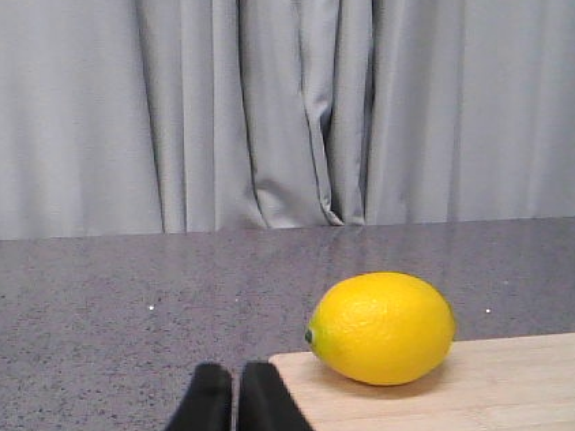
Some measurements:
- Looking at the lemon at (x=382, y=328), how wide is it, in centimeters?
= 7.8
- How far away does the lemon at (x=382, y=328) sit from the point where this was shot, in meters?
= 0.370
